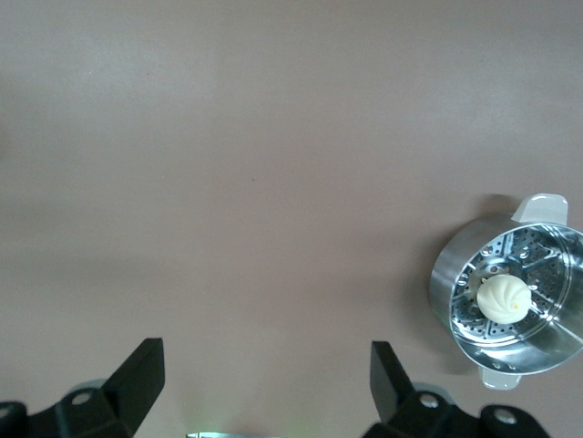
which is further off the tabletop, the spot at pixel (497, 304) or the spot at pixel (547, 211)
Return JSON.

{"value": "spot at pixel (547, 211)"}

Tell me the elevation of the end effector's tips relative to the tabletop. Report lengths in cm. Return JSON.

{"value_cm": 39.6}

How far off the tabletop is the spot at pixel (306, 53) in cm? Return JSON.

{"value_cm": 0.0}

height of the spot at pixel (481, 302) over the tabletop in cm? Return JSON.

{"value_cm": 1.6}

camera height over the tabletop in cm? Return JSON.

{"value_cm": 54.2}

